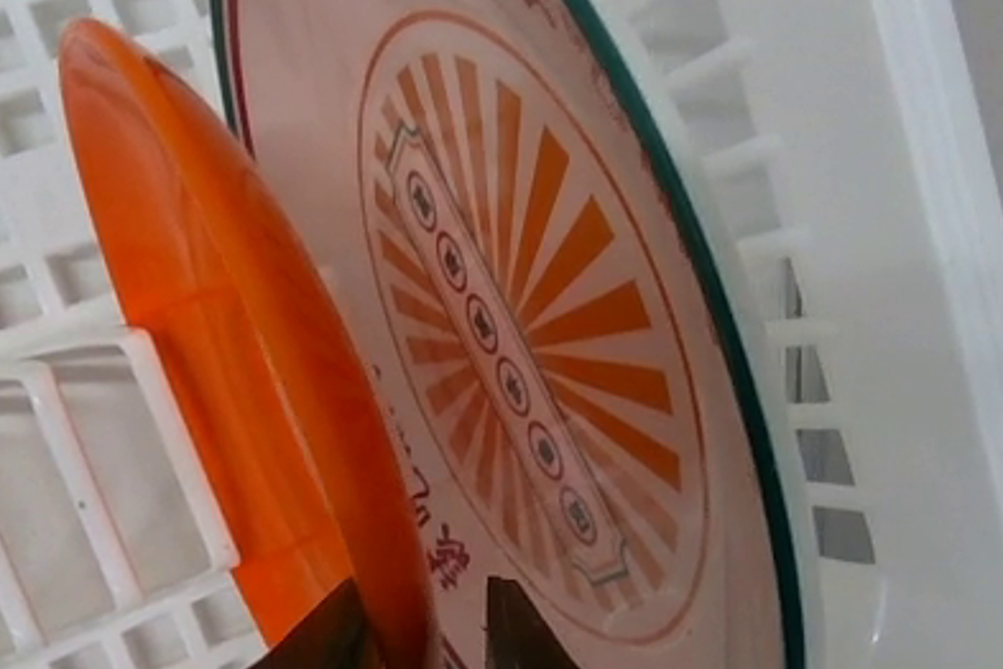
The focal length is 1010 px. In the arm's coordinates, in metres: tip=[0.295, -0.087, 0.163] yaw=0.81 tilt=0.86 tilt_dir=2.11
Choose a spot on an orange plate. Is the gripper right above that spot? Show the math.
Orange plate: pixel (238, 356)
Spot straight below the gripper: (302, 509)
Offset right in the picture ~ -0.022 m
Offset up in the picture ~ 0.040 m
Picture right, in the arm's axes = (cos(yaw), sin(yaw)) = (cos(0.81), sin(0.81)) = (0.689, 0.724)
Picture up, in the arm's axes = (-sin(yaw), cos(yaw)) = (-0.724, 0.689)
Move = offset right * picture right + offset up * picture up = -0.022 * (0.689, 0.724) + 0.040 * (-0.724, 0.689) = (-0.044, 0.012) m
Target = tip + move = (0.295, -0.087) + (-0.044, 0.012) = (0.251, -0.075) m
Length of the move = sqrt((-0.044)**2 + 0.012**2) = 0.046 m
Lined up (within 0.02 m)? 0.046 >= 0.02, so no
